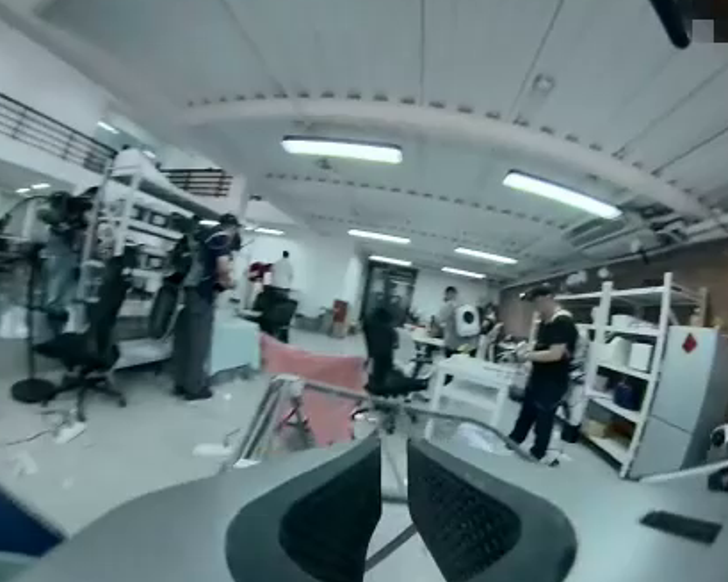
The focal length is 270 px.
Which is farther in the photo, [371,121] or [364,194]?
[364,194]

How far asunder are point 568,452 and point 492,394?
4.264 ft

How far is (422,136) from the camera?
245.8cm

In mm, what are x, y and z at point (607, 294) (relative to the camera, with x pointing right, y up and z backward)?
(2905, 11, -2487)

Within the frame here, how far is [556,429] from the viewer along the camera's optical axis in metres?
2.669

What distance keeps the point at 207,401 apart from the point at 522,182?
3.392m

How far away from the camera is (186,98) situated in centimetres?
233.7

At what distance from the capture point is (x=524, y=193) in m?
2.930

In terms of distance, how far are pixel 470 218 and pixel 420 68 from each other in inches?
116.09

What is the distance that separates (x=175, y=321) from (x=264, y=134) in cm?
236.6

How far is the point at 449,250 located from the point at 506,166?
2355 mm

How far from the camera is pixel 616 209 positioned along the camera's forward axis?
6.078ft

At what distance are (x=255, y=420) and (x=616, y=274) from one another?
4686mm

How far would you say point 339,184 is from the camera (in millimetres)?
4149

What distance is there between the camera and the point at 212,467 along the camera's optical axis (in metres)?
1.321

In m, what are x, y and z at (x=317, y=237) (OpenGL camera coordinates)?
(-0.884, 1.022, -5.085)

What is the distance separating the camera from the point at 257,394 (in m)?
2.472

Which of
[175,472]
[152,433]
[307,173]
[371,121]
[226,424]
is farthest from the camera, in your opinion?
[307,173]

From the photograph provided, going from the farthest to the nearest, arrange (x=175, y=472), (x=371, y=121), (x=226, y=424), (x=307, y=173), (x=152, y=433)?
(x=307, y=173)
(x=371, y=121)
(x=226, y=424)
(x=152, y=433)
(x=175, y=472)

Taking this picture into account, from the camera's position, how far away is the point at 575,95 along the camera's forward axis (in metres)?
1.327

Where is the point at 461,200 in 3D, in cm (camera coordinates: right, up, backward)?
(141.1, 135.2, -369.7)

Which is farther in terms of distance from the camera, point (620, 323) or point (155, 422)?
point (620, 323)

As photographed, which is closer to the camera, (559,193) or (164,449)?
(164,449)
